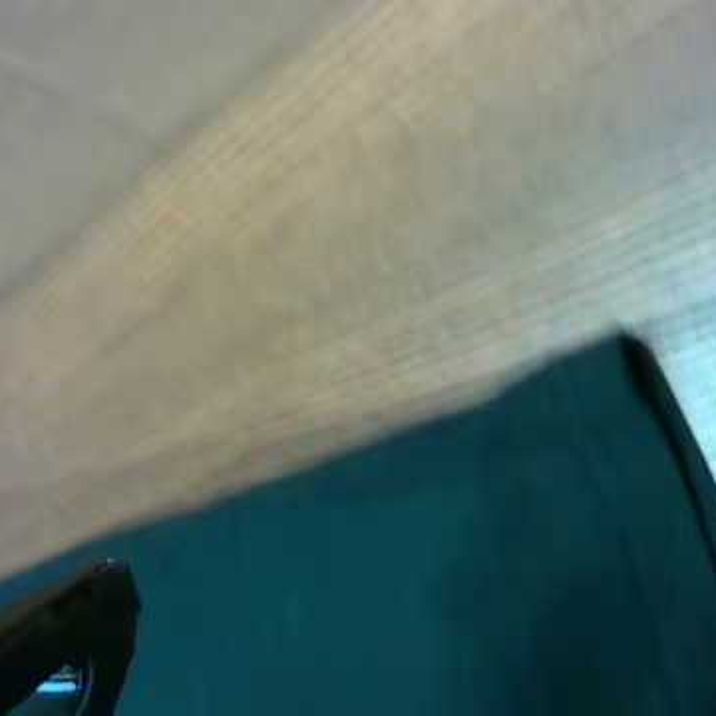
<question>does the tool need to go right to center on the dark fabric at (484,569)
A: No
B: Yes</question>
<answer>B: Yes</answer>
<question>Suppose you drive the end effector forward by 0.98 inches. Would you still come up short of the dark fabric at (484,569)?
A: Yes
B: No</question>
<answer>A: Yes</answer>
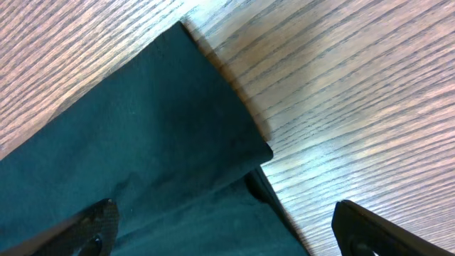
<question>does the tool need to go right to center on the dark fabric at (155,146)
A: Yes
B: No</question>
<answer>B: No</answer>
<question>Suppose you drive the end effector forward by 8 inches. Would you still come up short of the dark fabric at (155,146)?
A: No
B: Yes</question>
<answer>A: No</answer>
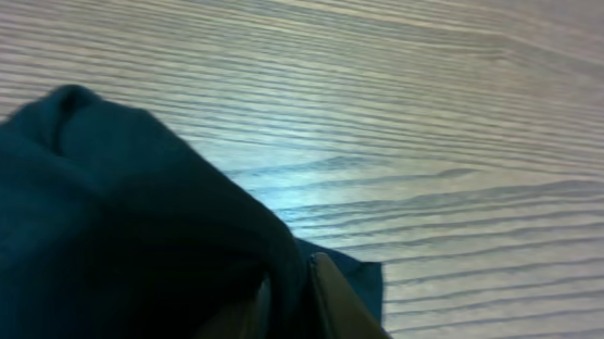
<question>does the tool need to go right to center on the dark fabric at (109,239)
A: Yes
B: No</question>
<answer>B: No</answer>
<question>Suppose you drive the end effector forward by 3 inches. Would you still come up short of the dark fabric at (109,239)?
A: No
B: Yes</question>
<answer>A: No</answer>
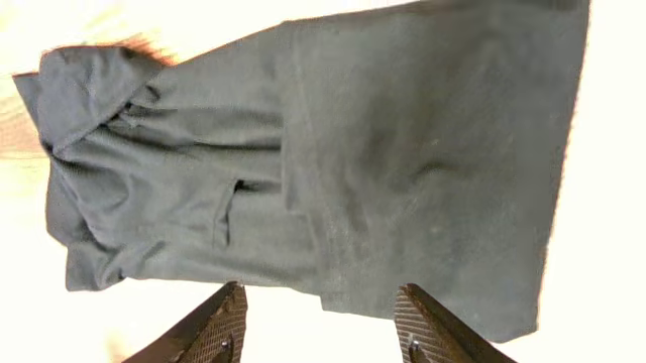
<question>Suppose you drive the end effector forward by 11 inches. Would you still come up short of the dark fabric at (326,161)?
A: Yes
B: No</question>
<answer>B: No</answer>
